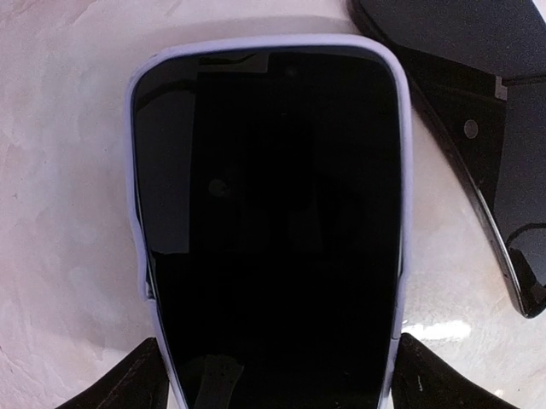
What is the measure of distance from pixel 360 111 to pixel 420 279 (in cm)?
5.9

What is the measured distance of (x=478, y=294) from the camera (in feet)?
0.30

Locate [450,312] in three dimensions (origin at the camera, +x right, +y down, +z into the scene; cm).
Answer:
(6.5, 4.0, 9.4)

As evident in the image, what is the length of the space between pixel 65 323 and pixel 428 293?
0.14 meters

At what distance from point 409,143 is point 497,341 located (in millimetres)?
101

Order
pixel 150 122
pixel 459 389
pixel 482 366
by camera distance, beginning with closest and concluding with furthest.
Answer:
pixel 459 389, pixel 150 122, pixel 482 366

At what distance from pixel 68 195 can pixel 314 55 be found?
0.293ft

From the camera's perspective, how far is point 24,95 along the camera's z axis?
79mm

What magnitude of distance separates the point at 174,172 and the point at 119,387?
0.200ft

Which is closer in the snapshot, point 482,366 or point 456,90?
point 456,90

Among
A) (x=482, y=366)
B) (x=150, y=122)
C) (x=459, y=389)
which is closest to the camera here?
(x=459, y=389)

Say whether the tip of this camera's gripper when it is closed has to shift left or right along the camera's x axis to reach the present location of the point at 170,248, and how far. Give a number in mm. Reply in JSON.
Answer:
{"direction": "left", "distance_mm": 31}

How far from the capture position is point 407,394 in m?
0.08

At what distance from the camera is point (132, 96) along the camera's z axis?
75 mm

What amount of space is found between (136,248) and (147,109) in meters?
0.04

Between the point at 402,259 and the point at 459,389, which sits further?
the point at 402,259

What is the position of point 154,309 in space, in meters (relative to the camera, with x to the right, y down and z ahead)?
(-0.037, 0.033, 0.086)

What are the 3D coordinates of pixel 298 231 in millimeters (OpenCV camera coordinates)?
(6, 7, 80)

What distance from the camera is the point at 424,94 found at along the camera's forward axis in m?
0.07

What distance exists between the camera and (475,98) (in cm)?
7.2

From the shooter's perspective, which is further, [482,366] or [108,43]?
[482,366]

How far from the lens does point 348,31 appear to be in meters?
0.08

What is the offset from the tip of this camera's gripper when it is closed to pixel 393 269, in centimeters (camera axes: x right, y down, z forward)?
(3.3, -3.2, -1.3)

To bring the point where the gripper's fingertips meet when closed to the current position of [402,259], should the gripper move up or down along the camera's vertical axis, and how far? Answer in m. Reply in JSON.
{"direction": "up", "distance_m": 0.035}

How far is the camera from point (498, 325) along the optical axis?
96 millimetres

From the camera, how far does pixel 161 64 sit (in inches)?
2.86

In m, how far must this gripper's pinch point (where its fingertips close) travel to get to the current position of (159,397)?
0.04
